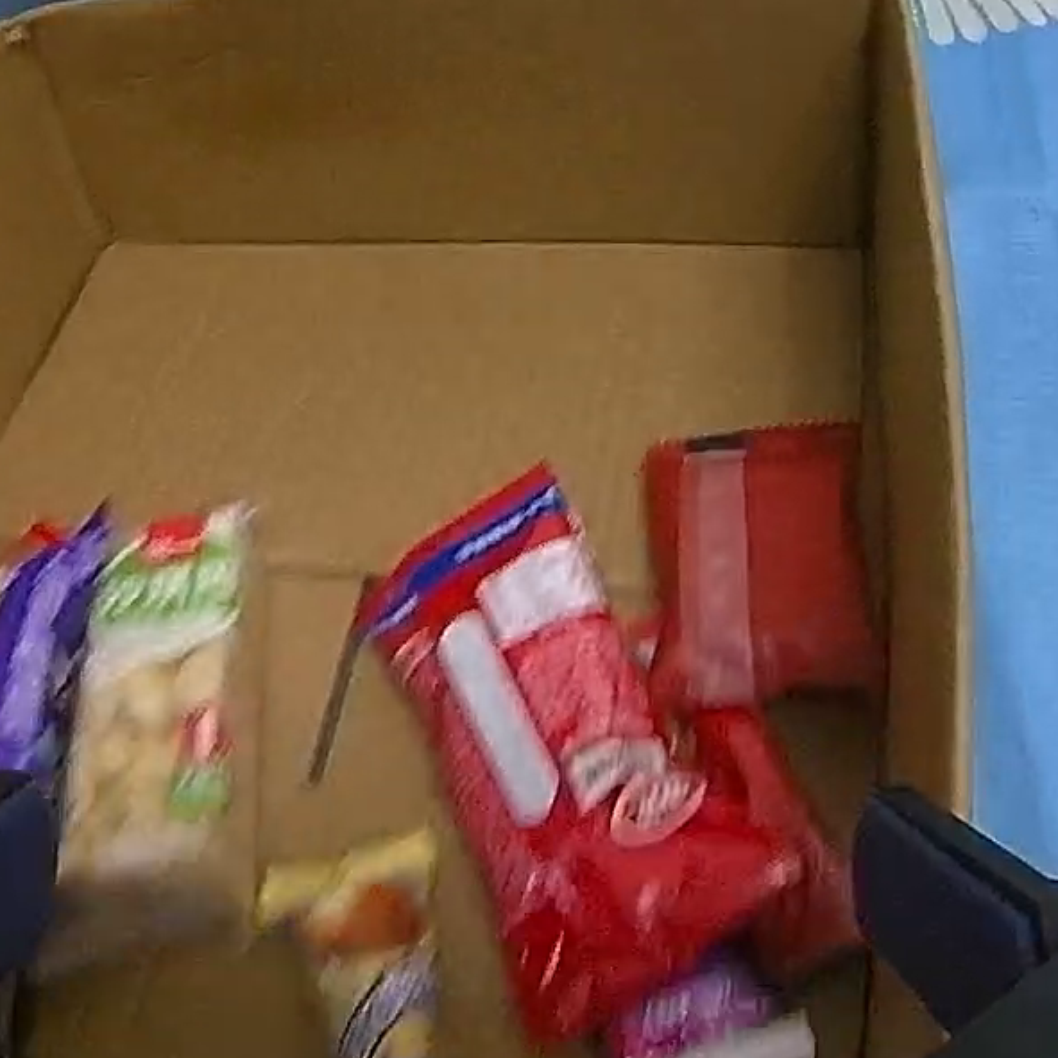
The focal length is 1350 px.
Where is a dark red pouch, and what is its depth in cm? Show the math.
Location: (756, 571)
Edge pixels: (653, 574), (865, 557)
Apparent size = √((865 − 653)² + (574 − 557)²) = 213 px
Real size ≈ 5.1 cm
Depth = focal length × real size / apparent size = 1350 × 5.1 / 213 = 32.3 cm
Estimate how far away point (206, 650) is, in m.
0.317
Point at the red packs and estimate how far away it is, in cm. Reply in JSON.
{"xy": [577, 768], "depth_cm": 27.5}
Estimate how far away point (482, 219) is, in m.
0.428
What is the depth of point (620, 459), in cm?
36.8
